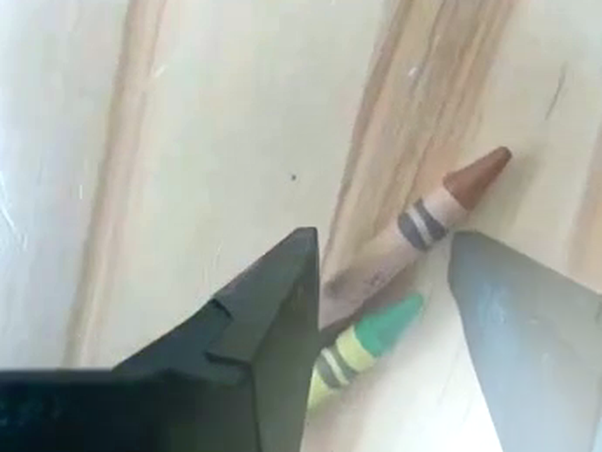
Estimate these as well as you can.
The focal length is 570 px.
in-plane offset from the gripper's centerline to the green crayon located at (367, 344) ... 0.5 centimeters left, then 1.4 centimeters down
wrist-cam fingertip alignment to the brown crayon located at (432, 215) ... 0.7 centimeters right, then 1.0 centimeters up
